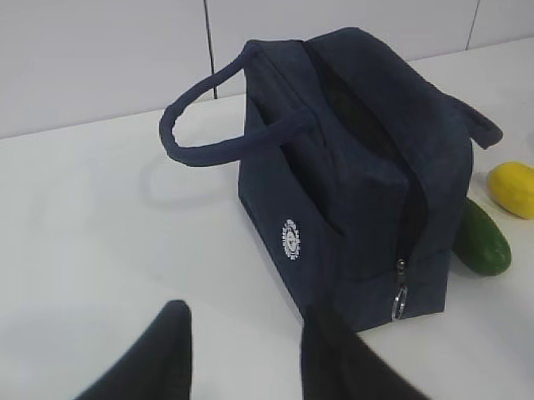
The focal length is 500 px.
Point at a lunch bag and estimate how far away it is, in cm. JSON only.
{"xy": [358, 180], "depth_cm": 33.1}
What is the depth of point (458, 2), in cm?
73.3
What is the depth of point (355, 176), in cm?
33.1
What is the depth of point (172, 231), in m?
0.54
